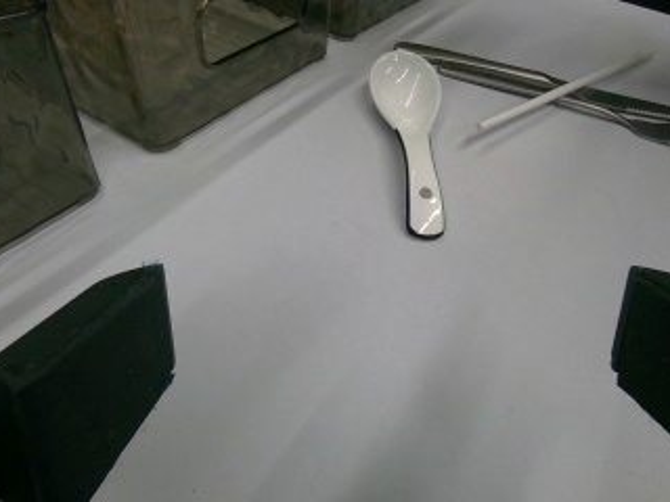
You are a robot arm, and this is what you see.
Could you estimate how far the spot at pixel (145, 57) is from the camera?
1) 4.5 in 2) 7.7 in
2
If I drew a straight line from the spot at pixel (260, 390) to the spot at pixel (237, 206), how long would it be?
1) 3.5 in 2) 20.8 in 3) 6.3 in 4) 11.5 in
1
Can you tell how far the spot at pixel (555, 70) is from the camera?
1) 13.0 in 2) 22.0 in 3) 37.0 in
1
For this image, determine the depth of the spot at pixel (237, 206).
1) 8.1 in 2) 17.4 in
1
